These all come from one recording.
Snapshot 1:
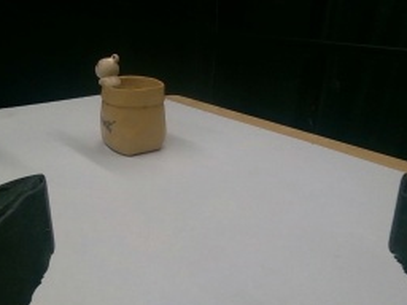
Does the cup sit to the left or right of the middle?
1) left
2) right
1
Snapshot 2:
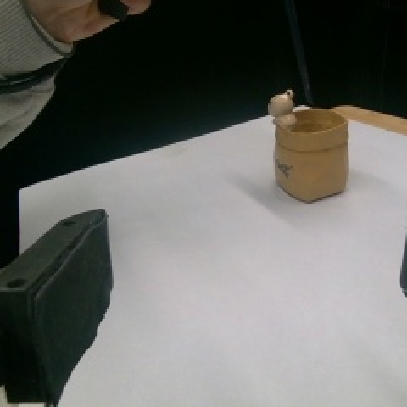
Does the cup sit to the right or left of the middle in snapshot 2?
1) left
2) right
2
